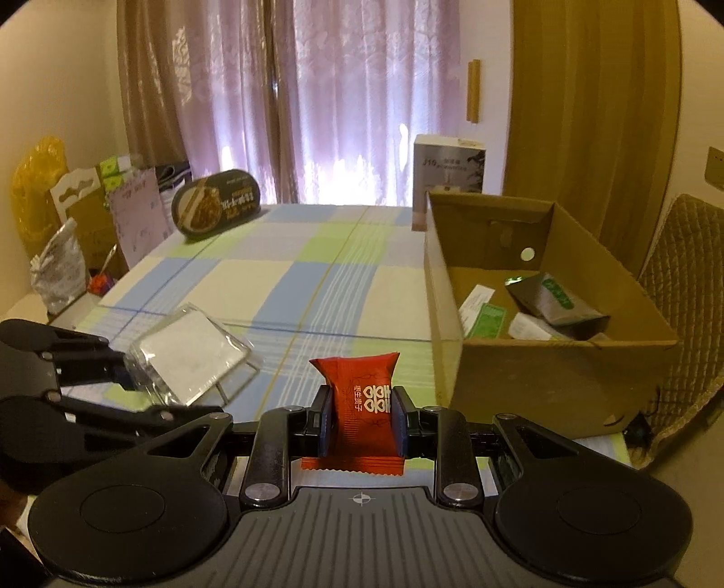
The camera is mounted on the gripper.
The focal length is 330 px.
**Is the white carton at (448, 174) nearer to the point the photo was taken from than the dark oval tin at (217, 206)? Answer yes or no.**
yes

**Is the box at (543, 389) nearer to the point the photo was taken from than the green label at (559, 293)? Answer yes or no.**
yes

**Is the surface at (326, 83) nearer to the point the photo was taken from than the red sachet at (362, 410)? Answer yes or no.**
no

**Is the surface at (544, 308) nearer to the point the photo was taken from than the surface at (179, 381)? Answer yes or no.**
no

